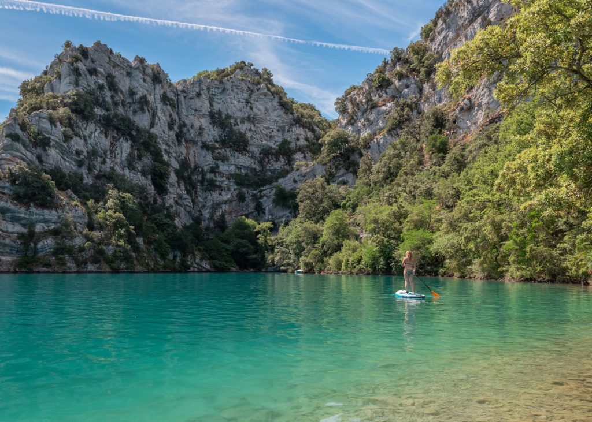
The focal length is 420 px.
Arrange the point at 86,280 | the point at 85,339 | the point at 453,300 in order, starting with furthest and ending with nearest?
the point at 86,280, the point at 453,300, the point at 85,339

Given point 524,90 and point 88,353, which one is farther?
point 524,90

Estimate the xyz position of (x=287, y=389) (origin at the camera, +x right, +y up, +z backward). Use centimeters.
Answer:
(-14, -299, -702)

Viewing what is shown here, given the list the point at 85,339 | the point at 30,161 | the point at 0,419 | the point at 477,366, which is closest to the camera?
the point at 0,419

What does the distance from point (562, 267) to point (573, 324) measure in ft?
88.5

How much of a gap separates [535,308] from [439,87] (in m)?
11.3

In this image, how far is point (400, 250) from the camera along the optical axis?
5803 cm

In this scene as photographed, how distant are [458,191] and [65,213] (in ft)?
222

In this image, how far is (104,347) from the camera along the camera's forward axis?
10383 mm

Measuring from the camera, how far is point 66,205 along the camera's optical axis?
77.8 metres

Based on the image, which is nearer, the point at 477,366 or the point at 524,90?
the point at 477,366

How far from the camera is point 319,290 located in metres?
30.5

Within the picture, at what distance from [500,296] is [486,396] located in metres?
19.5

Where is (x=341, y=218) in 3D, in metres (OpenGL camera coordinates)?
(8.46, -1.40, -78.31)

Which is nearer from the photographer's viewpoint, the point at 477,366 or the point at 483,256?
the point at 477,366

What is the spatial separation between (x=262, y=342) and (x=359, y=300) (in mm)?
11884

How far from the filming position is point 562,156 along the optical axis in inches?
398

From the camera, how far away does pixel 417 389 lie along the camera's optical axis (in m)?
6.94

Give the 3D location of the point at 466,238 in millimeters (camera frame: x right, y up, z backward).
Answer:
(18682, -2982, -46094)

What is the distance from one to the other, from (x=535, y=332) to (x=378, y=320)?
4779 mm

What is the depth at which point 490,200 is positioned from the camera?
4534 cm

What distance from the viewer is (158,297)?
24656mm

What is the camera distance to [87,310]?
1770cm
